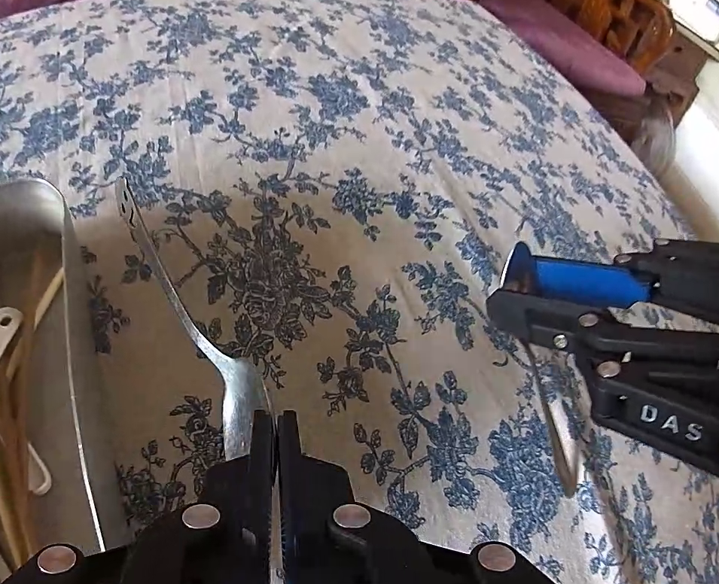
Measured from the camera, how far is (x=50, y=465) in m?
0.159

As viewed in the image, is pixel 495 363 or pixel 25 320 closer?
pixel 25 320

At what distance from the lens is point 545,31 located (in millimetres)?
872

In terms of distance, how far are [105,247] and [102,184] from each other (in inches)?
2.08

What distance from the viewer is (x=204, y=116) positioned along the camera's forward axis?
0.307m

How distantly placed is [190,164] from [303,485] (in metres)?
0.244

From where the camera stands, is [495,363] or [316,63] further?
[316,63]

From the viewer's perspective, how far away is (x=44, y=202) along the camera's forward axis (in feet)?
0.603

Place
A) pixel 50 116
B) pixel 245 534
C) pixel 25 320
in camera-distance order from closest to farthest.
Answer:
pixel 245 534 → pixel 25 320 → pixel 50 116

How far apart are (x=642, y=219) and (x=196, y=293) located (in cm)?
40.2

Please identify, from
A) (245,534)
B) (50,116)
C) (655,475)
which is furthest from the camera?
(50,116)

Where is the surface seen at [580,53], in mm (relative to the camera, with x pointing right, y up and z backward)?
(525, 535, -870)

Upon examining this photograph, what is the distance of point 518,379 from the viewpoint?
249 millimetres

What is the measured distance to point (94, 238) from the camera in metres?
0.229

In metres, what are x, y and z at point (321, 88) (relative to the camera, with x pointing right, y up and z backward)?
(-0.027, 0.169, -0.359)

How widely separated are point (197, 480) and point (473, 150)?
31.3 cm

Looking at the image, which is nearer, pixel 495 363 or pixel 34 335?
pixel 34 335

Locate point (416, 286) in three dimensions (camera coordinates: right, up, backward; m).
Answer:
(0.033, 0.003, -0.266)

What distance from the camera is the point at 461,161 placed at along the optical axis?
0.346 m

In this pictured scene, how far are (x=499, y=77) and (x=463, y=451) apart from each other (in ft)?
1.353

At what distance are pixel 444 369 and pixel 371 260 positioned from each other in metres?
0.075

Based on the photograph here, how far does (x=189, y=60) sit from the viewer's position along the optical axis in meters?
0.347

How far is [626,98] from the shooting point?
952mm
